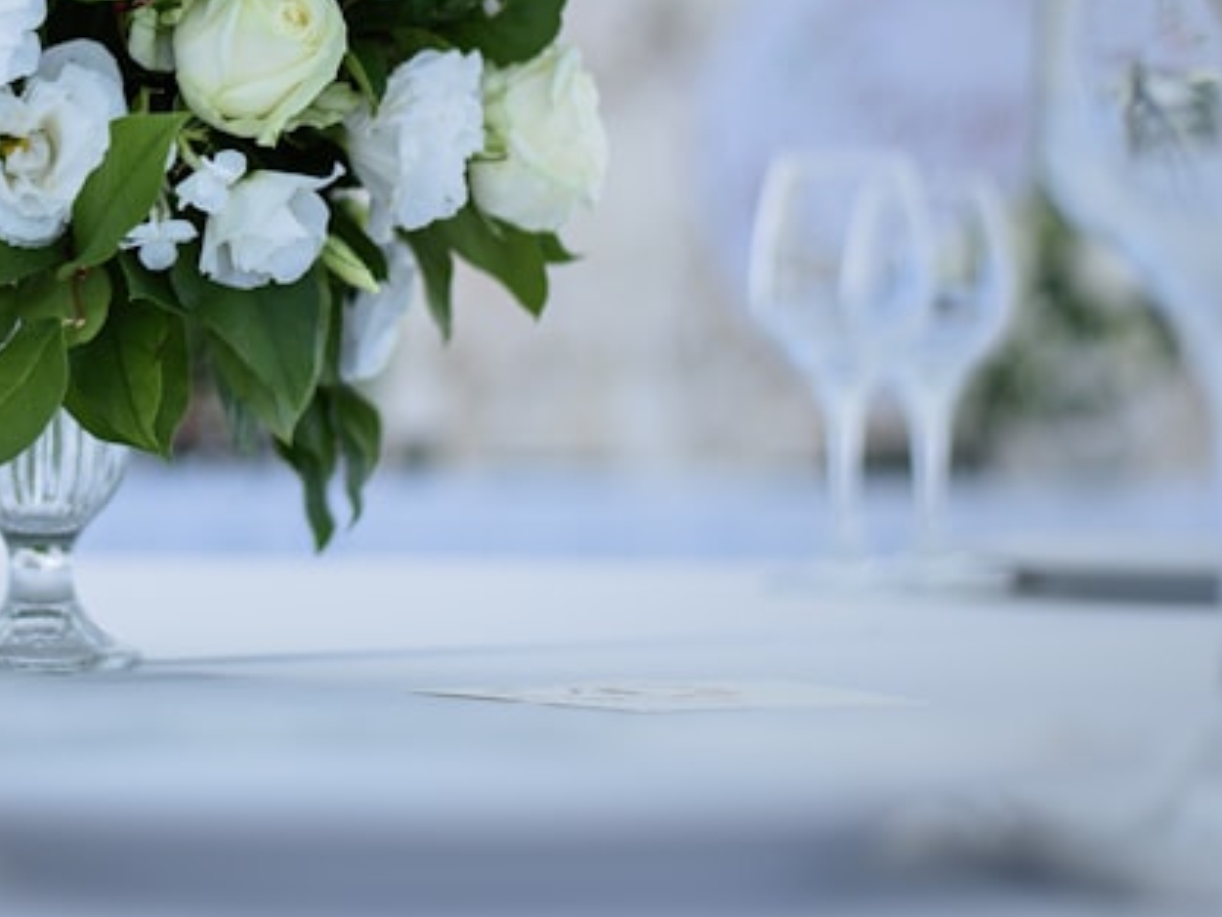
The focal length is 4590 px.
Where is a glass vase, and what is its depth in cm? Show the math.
Position in the image: (42, 555)
Opposite edges: (36, 672), (57, 417)
Size in the image = √((57 − 36)² + (672 − 417)²) = 256 px
Real size ≈ 7.7 cm
Distance from the camera = focal length × real size ÷ size in the image = 4590 × 7.7 ÷ 256 = 138.1 cm
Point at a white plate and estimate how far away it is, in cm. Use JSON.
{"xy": [446, 801], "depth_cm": 92.4}
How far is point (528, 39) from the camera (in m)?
1.342
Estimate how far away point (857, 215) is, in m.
1.736
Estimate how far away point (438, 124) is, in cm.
127.5
